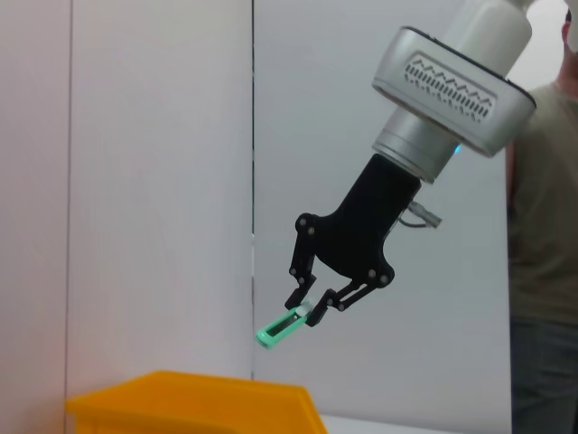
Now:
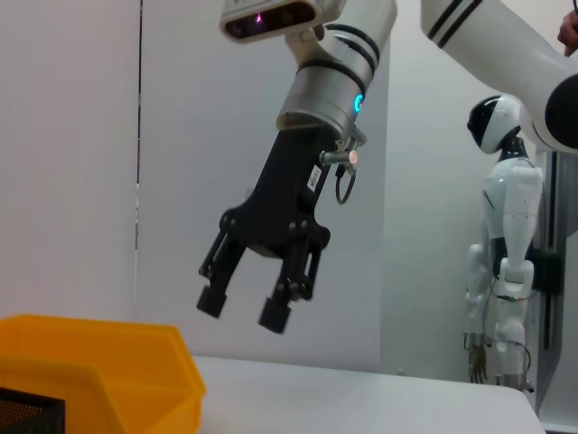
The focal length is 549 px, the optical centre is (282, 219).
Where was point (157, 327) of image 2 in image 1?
[285, 384]
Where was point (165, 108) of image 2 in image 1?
[278, 166]
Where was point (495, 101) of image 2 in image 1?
out of view
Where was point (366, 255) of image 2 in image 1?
[489, 308]
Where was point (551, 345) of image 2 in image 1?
out of view
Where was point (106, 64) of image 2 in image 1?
[225, 130]
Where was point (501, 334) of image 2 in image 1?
out of view
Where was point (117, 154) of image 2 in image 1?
[235, 211]
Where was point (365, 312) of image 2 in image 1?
[491, 369]
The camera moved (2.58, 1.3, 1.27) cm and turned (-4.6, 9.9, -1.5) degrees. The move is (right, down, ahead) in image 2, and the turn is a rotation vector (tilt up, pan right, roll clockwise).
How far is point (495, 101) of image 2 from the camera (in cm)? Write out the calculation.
In image 1: out of view, so can't triangulate
Estimated depth ≈ 205.5 cm
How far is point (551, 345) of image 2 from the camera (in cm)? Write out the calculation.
In image 1: out of view, so can't triangulate
Estimated depth ≈ 192.5 cm
